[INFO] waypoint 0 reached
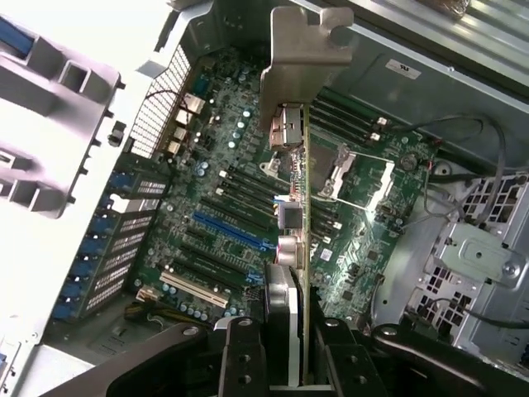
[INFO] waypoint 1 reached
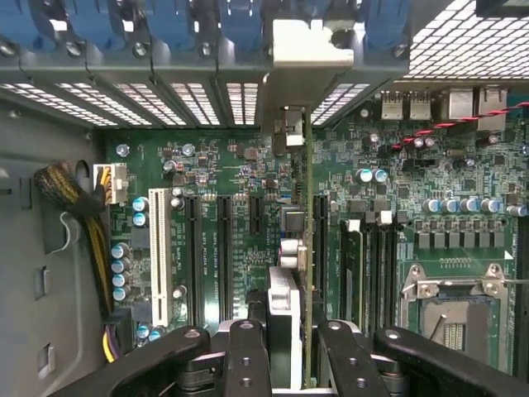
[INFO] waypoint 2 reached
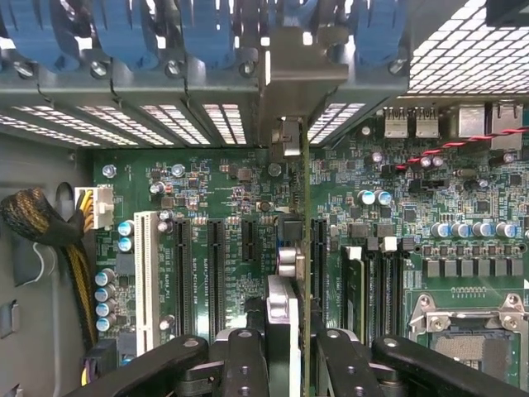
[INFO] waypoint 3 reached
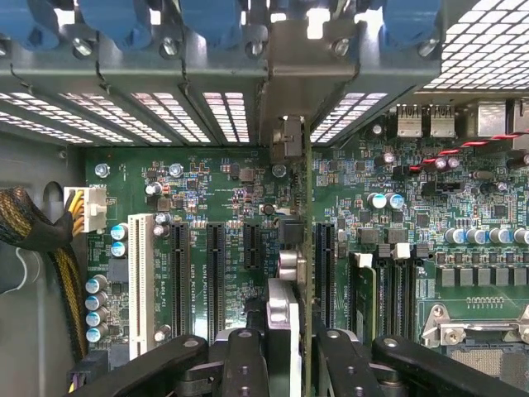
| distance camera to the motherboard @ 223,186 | 7.3 inches |
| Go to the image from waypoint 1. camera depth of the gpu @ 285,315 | 4.6 inches |
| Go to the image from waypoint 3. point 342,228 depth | 7.4 inches |
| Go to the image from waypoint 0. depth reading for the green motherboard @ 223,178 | 15.5 inches |
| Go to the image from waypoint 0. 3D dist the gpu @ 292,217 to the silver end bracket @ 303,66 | 2.4 inches |
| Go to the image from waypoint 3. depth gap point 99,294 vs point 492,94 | 1.1 inches |
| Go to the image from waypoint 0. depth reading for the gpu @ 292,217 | 5.5 inches |
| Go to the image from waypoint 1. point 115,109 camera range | 6.1 inches |
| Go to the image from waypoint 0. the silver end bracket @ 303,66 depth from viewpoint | 3.9 inches |
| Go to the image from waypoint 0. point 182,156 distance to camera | 15.5 inches |
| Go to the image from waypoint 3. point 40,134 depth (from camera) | 5.6 inches |
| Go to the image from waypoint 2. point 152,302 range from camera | 7.4 inches |
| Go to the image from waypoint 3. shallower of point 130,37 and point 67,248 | point 130,37 |
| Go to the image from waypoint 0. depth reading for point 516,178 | 13.8 inches |
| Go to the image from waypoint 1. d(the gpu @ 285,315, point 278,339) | 0.4 inches |
